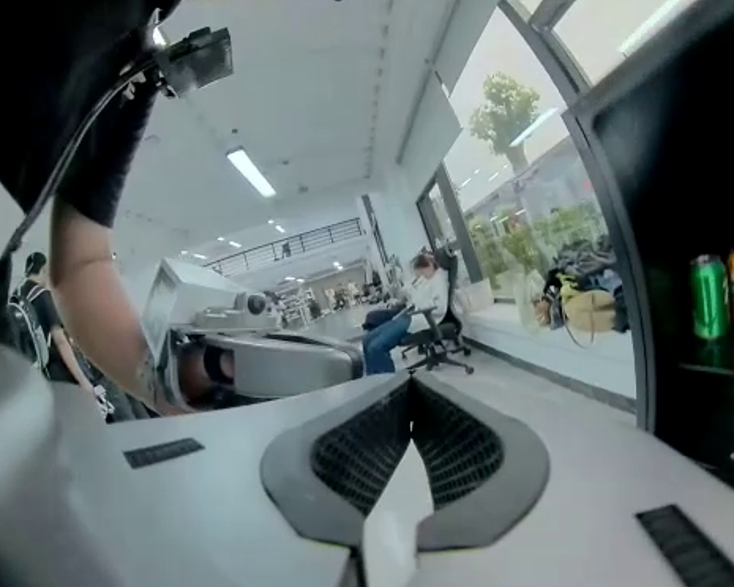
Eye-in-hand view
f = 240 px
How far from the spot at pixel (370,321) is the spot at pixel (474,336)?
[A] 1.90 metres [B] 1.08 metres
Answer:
B
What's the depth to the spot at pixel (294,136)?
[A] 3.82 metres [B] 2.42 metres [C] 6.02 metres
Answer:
B
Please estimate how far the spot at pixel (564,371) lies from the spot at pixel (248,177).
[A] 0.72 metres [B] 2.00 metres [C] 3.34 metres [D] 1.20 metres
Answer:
C
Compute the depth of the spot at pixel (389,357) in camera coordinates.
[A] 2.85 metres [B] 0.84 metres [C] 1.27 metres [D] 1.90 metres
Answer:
D
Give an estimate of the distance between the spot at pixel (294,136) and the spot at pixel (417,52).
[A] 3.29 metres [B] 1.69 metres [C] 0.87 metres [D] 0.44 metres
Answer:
B
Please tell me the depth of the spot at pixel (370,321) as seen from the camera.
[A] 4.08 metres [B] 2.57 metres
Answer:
B
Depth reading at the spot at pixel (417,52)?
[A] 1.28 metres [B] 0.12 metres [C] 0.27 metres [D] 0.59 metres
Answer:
A
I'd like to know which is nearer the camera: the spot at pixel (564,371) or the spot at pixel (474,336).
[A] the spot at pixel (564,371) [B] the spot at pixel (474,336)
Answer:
A
